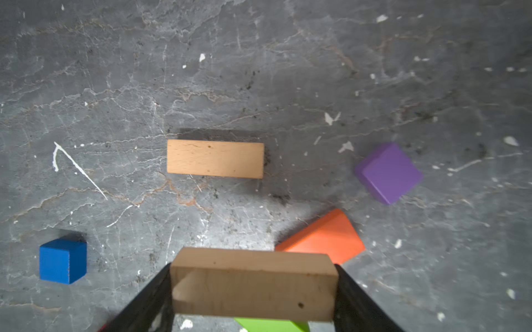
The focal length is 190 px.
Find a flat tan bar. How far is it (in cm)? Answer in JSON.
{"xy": [215, 159], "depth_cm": 14.0}
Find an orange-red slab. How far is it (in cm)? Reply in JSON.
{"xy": [324, 238], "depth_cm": 13.4}
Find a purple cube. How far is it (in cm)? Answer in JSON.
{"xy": [388, 172], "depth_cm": 12.6}
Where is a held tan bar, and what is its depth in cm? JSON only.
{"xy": [252, 287], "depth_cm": 8.3}
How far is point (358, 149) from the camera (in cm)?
14.2
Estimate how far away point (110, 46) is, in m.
0.159
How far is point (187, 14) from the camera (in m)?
0.150
